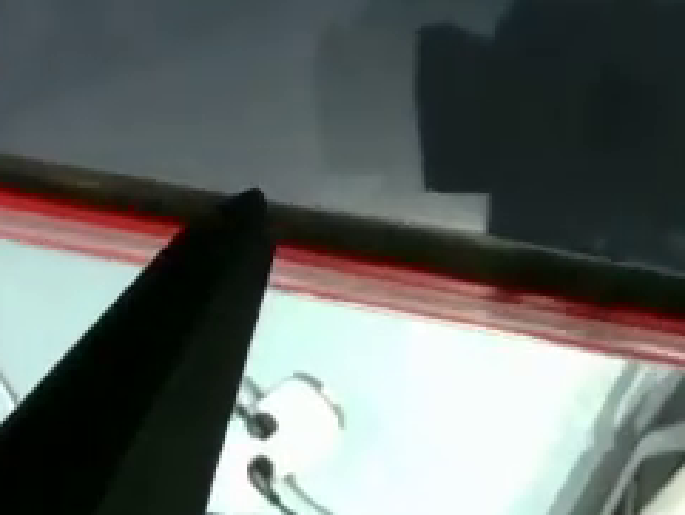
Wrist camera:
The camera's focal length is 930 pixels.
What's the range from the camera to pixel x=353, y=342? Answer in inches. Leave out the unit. 45.0
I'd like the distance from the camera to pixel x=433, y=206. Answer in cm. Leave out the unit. 19.2
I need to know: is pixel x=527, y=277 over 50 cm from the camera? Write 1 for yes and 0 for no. 0
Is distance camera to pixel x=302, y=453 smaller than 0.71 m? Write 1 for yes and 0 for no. 0
